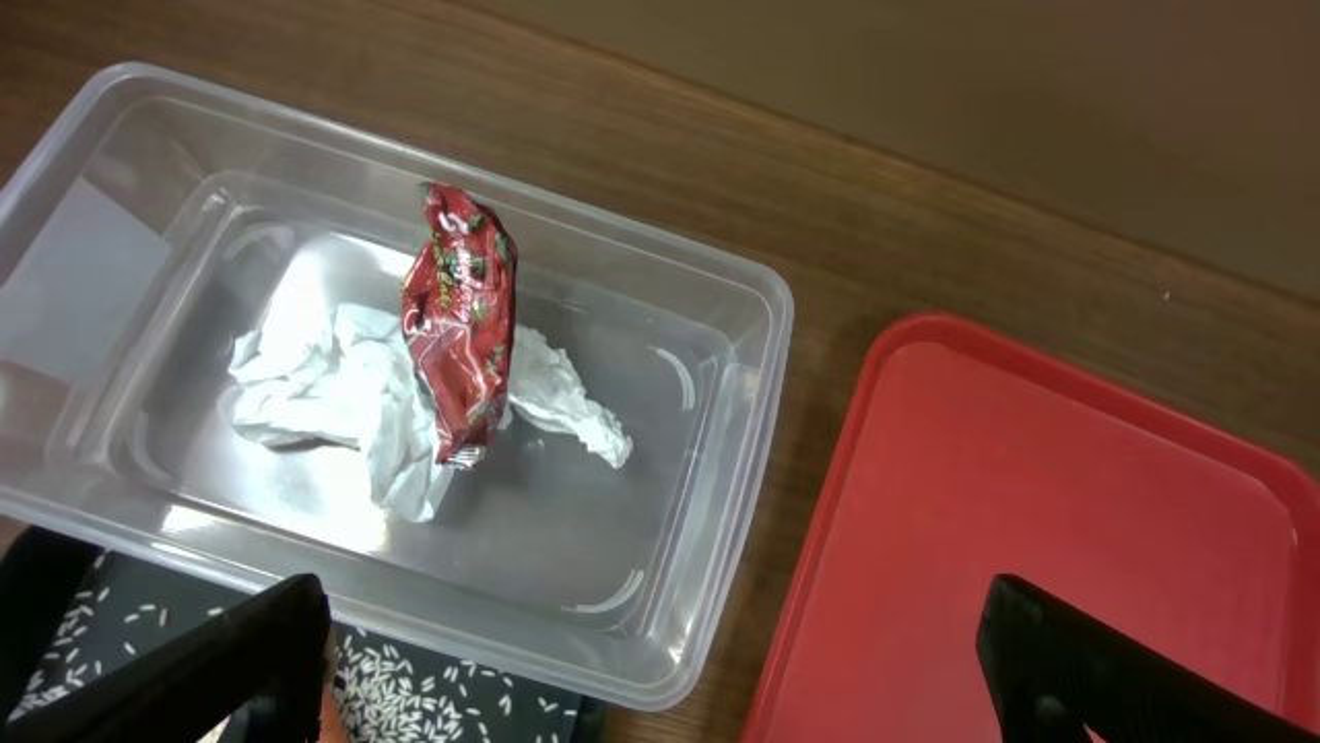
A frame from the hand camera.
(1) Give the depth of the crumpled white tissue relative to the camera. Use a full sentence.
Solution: Looking through the camera, the crumpled white tissue is about 33.0 centimetres away.
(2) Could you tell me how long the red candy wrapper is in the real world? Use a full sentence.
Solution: At full length, the red candy wrapper measures close to 12.3 centimetres.
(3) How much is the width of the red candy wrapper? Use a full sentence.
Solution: From the image, the width of the red candy wrapper is estimated at 5.4 centimetres.
